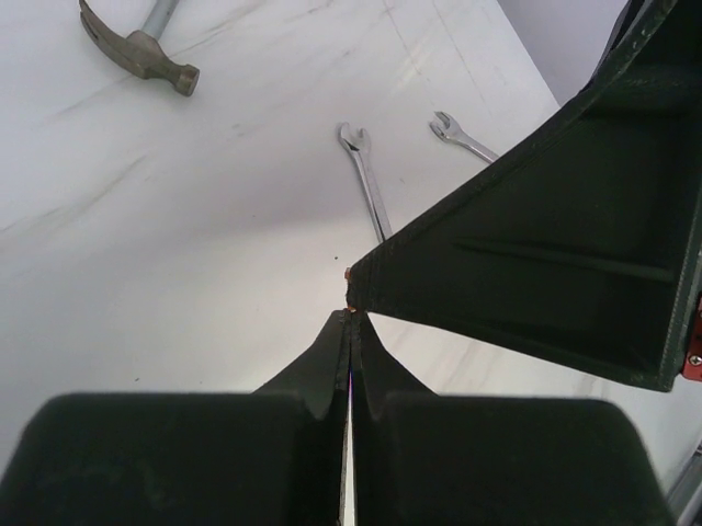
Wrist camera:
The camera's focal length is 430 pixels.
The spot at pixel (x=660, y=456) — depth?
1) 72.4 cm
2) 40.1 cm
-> 2
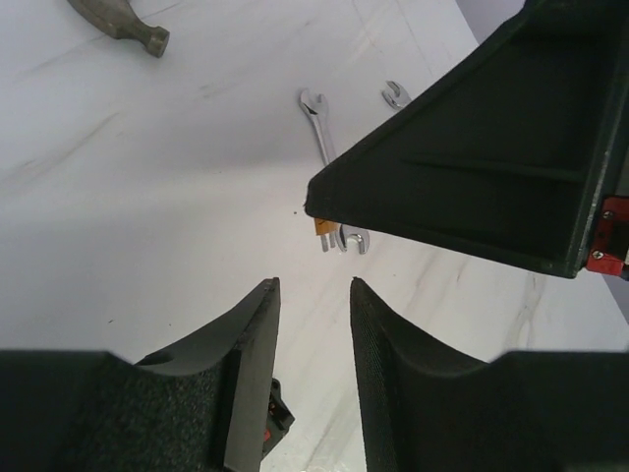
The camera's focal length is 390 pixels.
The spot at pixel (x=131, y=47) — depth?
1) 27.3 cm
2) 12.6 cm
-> 1
